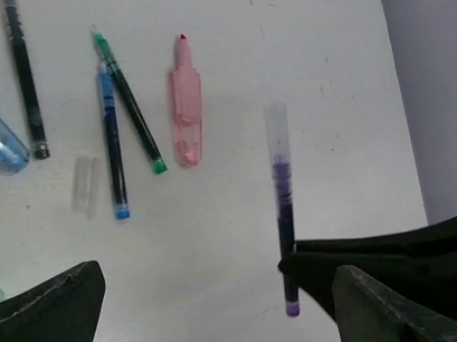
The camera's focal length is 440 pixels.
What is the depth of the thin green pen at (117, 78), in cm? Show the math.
Real span ≈ 12.2 cm
Opposite edges: (94, 28), (162, 172)
Span in pixels = √((162 - 94)² + (172 - 28)²) = 159 px
Distance = focal length · real span / span in pixels = 440 · 12.2 / 159 = 33.8 cm
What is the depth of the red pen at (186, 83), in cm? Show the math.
Real span ≈ 11.6 cm
Opposite edges: (185, 35), (188, 165)
Span in pixels = √((188 - 185)² + (165 - 35)²) = 130 px
Distance = focal length · real span / span in pixels = 440 · 11.6 / 130 = 39.3 cm
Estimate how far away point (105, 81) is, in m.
0.331
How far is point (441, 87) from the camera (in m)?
0.645
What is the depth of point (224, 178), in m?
0.406
